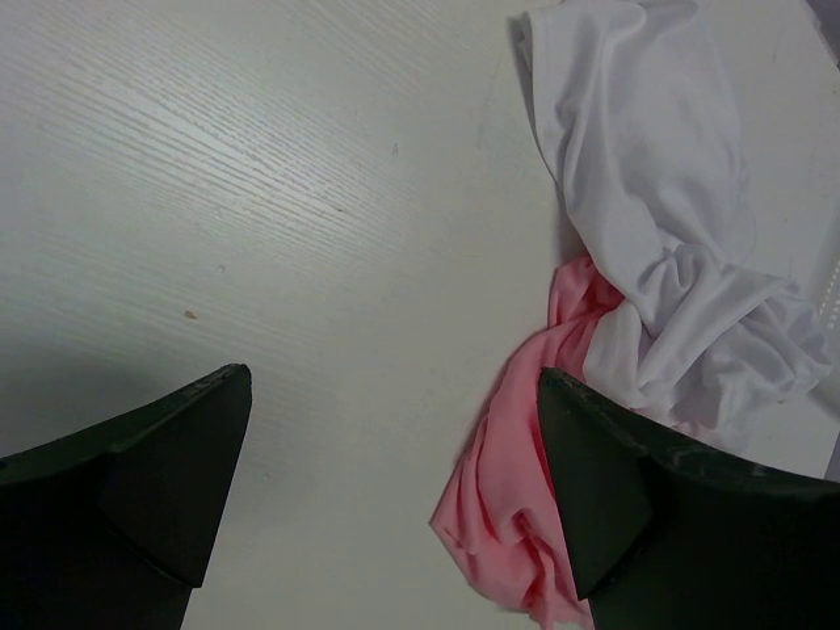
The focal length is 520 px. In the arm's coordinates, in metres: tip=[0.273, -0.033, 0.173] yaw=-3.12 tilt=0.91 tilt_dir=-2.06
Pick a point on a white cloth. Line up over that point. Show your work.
White cloth: at (710, 340)
Spot straight below the gripper: (248, 318)
Error right in the image: about 0.305 m
Error up in the image: about -0.027 m
Image right, in the arm's axes = (cos(yaw), sin(yaw)) = (cos(-3.12), sin(-3.12)) = (-1.000, -0.022)
Image up, in the arm's axes = (-sin(yaw), cos(yaw)) = (0.022, -1.000)
Move = error right * image right + error up * image up = 0.305 * (-1.000, -0.022) + (-0.027) * (0.022, -1.000) = (-0.306, 0.020) m
Goal = tip + move = (0.273, -0.033) + (-0.306, 0.020) = (-0.033, -0.013) m
Length of the move = sqrt((-0.306)^2 + 0.020^2) = 0.307 m
Lined up already (within 0.02 m)? 0.307 >= 0.02, so no
